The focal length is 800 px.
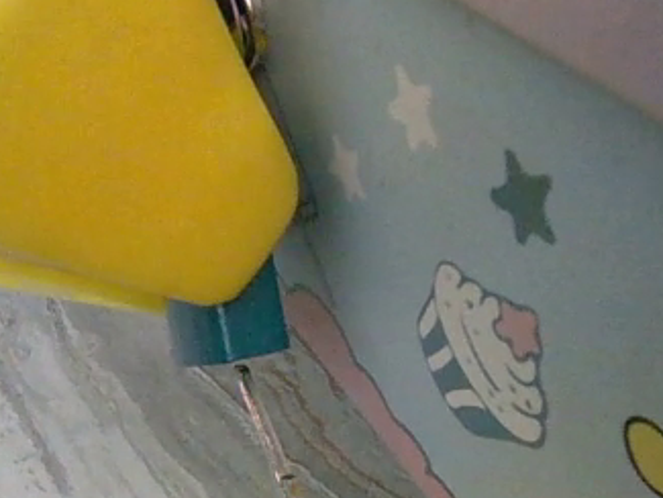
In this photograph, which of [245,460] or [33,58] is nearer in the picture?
[33,58]

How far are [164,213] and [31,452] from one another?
11.7 centimetres

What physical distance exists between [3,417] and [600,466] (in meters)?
0.142

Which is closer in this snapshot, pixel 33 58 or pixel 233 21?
pixel 33 58

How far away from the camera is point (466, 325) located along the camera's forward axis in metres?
0.073

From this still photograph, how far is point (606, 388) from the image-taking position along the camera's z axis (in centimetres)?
6.1

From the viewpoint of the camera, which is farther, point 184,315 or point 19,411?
point 19,411

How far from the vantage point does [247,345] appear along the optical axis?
0.270 ft

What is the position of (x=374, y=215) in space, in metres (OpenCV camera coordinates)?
(0.004, -0.003, 0.081)

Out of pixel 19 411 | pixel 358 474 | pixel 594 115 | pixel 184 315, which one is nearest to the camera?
pixel 594 115

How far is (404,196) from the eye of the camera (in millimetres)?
75

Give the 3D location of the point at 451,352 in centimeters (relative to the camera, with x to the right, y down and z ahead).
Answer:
(1.2, 1.0, 7.7)

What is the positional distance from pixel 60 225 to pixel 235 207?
1.7 centimetres

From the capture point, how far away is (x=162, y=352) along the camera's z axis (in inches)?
6.76

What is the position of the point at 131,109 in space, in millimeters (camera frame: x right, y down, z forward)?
(-16, -11, 63)

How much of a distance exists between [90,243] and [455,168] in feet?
0.102

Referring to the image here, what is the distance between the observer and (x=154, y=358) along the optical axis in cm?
17.2

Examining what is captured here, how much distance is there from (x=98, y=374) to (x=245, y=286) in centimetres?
10.2

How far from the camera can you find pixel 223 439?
0.158 meters

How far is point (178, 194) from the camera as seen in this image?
0.069 metres

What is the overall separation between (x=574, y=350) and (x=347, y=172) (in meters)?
0.031

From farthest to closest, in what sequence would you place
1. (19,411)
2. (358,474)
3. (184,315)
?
(19,411) → (358,474) → (184,315)

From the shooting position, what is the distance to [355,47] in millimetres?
74
